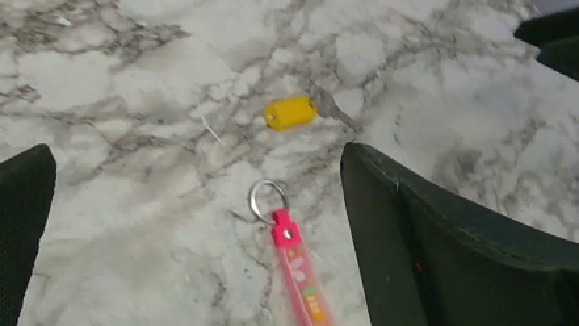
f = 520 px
Is the tiny yellow key at a distance of less than 50cm from the tips of the gripper fingers? Yes or no?
Answer: yes
